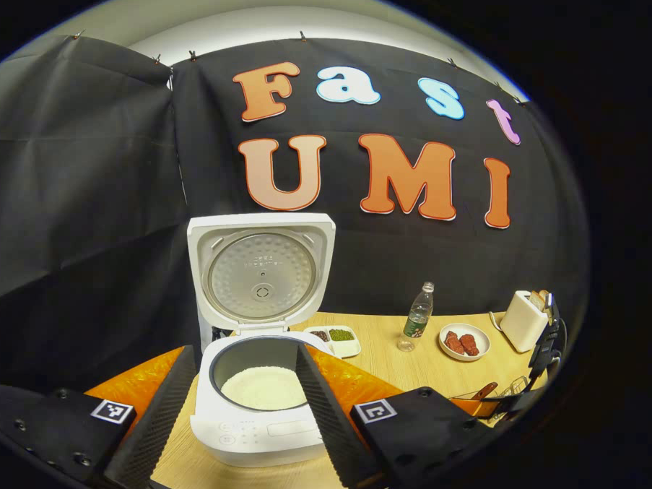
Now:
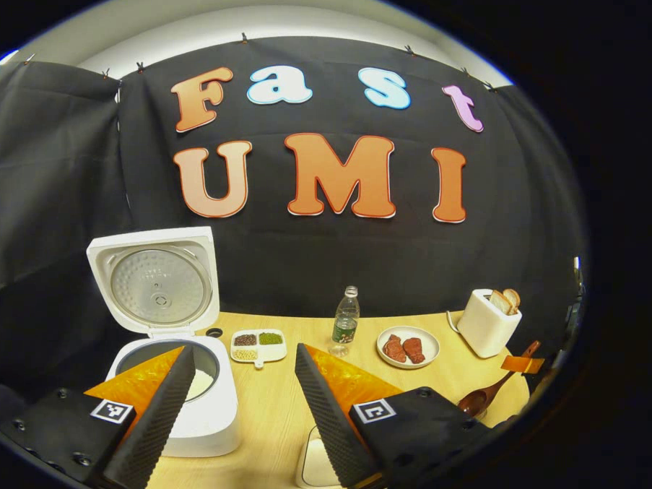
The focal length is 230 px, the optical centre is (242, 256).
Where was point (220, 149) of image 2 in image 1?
[292, 142]
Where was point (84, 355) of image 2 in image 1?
[127, 351]
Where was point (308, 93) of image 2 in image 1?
[376, 96]
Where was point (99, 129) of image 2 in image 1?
[156, 112]
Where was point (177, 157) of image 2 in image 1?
[242, 146]
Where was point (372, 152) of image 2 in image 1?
[437, 157]
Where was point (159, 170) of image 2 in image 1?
[218, 160]
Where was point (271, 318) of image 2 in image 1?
[336, 316]
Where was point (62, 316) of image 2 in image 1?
[109, 309]
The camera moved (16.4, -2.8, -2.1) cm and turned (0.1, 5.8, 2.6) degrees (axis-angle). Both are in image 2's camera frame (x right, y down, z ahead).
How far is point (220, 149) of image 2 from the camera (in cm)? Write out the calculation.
In image 1: (292, 142)
Lens distortion: too large to triangulate
Depth ≈ 76.4 cm
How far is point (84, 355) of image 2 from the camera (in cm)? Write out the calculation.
In image 1: (127, 351)
Lens distortion: too large to triangulate
Depth ≈ 70.9 cm
